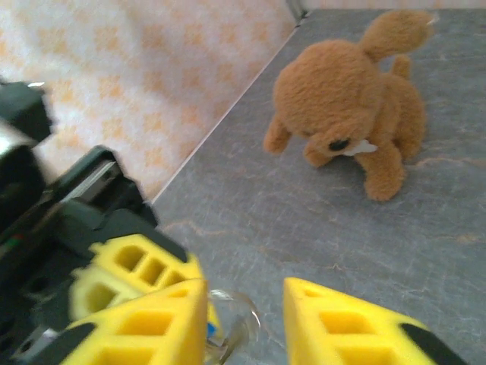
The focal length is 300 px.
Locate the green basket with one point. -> Can't see any green basket
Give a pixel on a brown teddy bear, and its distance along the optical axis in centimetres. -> (349, 91), 29.3 centimeters
